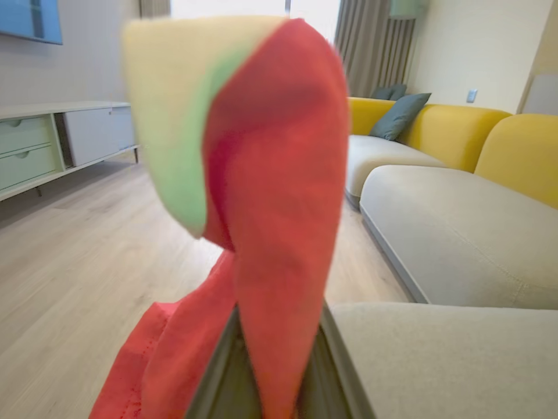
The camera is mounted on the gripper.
How far is the spot at pixel column 430, row 238 from me, looking through this camera?
A: 0.41 meters
B: 0.19 meters
C: 0.88 meters
D: 0.09 meters
C
The spot at pixel column 77, row 92 is how far from the camera?
A: 2.22 meters
B: 1.13 meters
A
Depth of the spot at pixel column 515, row 231 from the viewer?
A: 1.35 meters
B: 0.77 meters
B
the spot at pixel column 448, row 194 or the spot at pixel column 437, row 63 nearer to camera
A: the spot at pixel column 448, row 194
B: the spot at pixel column 437, row 63
A
Along the viewing direction, how far away is the spot at pixel column 72, row 177?
A: 7.00 meters
B: 2.13 meters
C: 3.86 meters
B
Estimate the camera's range to the spot at pixel column 409, row 168.
A: 1.43 meters
B: 0.30 meters
C: 0.66 meters
A
Let me check the distance from the spot at pixel column 515, row 231 to the spot at pixel column 409, row 168.
A: 0.40 meters
B: 0.72 meters
C: 0.22 meters
B
